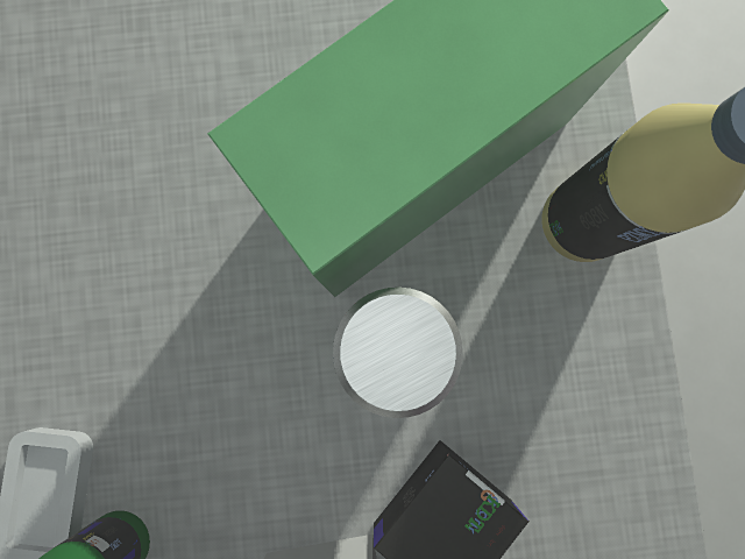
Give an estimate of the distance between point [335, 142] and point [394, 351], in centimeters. 10.6
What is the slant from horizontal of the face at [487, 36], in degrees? 0
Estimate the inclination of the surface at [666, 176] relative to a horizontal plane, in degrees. 66
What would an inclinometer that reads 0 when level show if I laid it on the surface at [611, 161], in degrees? 90
